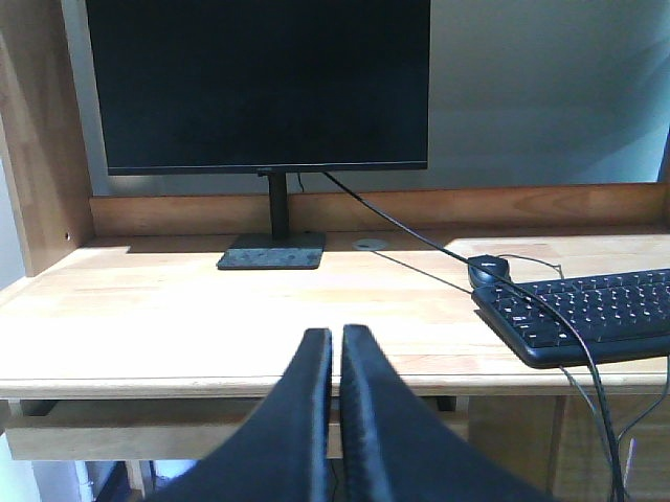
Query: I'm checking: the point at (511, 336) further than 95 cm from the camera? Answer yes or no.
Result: no
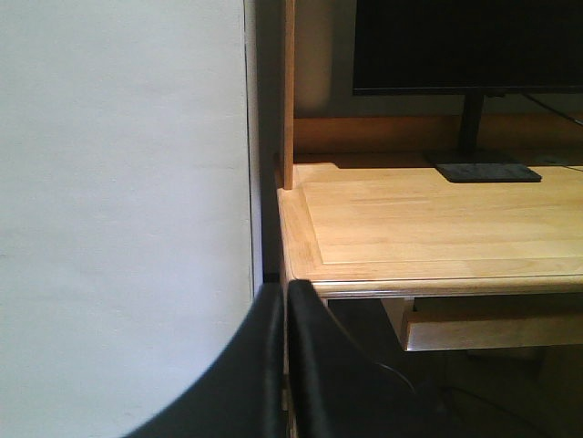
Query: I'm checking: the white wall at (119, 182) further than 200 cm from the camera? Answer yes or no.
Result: no
